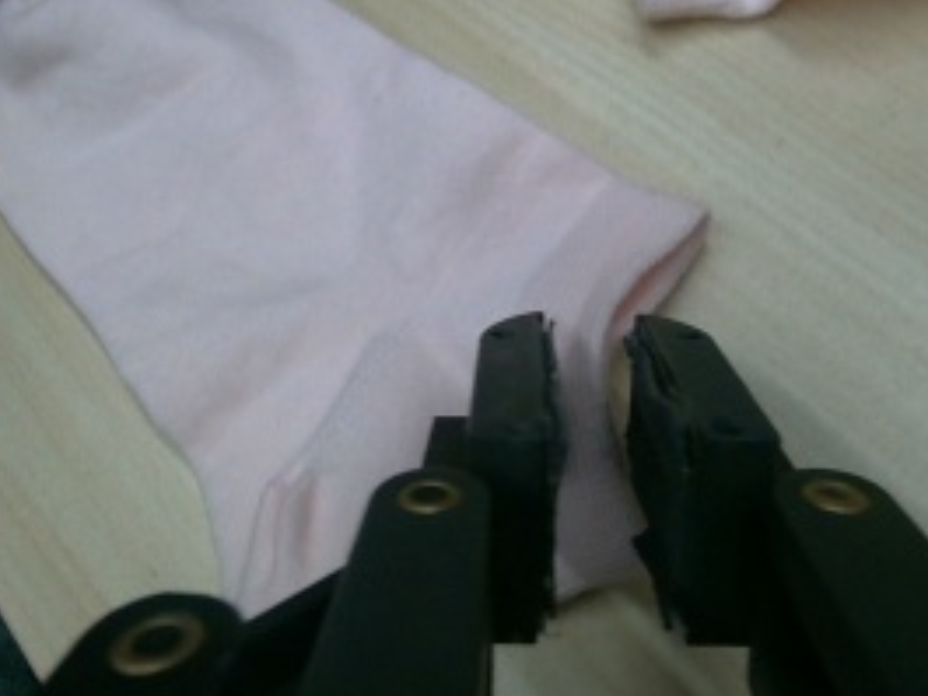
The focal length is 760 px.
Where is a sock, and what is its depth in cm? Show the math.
Pixel: (271, 229)
Opposite edges: (190, 463), (418, 62)
Apparent span = √((418 - 190)² + (463 - 62)²) = 461 px
Real span ≈ 8.3 cm
Distance from the camera = focal length × real span / apparent span = 760 × 8.3 / 461 = 13.7 cm
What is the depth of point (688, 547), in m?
0.071
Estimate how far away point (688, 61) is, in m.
0.139
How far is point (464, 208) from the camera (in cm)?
13.0
